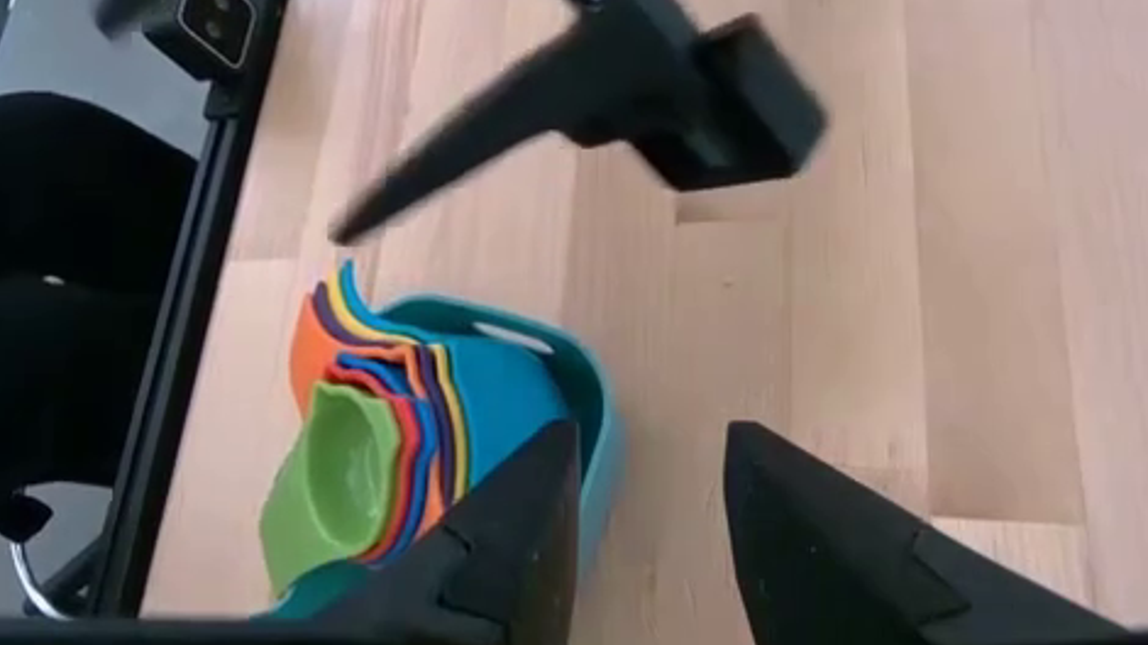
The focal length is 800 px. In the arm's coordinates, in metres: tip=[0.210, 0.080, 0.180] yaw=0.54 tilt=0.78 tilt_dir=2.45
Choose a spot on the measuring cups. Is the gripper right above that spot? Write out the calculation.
Measuring cups: at (360, 450)
Going straight down, the gripper lands at: (779, 549)
Error right in the picture: about -0.129 m
Error up in the picture: about 0.030 m
Picture right, in the arm's axes = (cos(yaw), sin(yaw)) = (cos(0.54), sin(0.54)) = (0.858, 0.514)
Picture up, in the arm's axes = (-sin(yaw), cos(yaw)) = (-0.514, 0.858)
Move = error right * picture right + error up * picture up = -0.129 * (0.858, 0.514) + 0.030 * (-0.514, 0.858) = (-0.126, -0.041) m
Target = tip + move = (0.210, 0.080) + (-0.126, -0.041) = (0.084, 0.039) m
Distance to move = sqrt((-0.126)^2 + (-0.041)^2) = 0.133 m
Lined up (within 0.02 m)? 0.133 >= 0.02, so no
